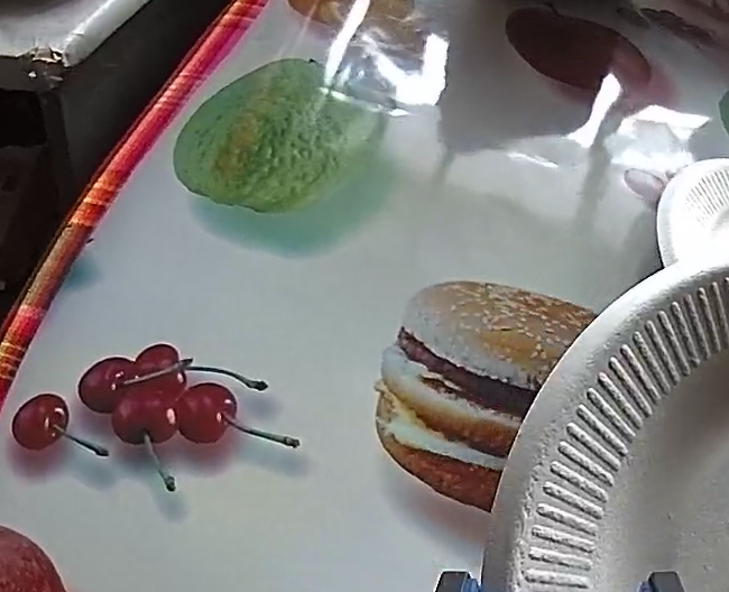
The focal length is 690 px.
1. am i right that point (328, 569) is further from camera than point (561, 444)
Answer yes or no.
Yes
2. Are the camera and point (704, 19) separated by more than 20 centimeters? Answer yes or no.
Yes
3. Seen from the camera, which is farther off, point (325, 222) or point (376, 110)? Reply in plain English.
Depth comparison of point (325, 222) and point (376, 110): the farther is point (376, 110).
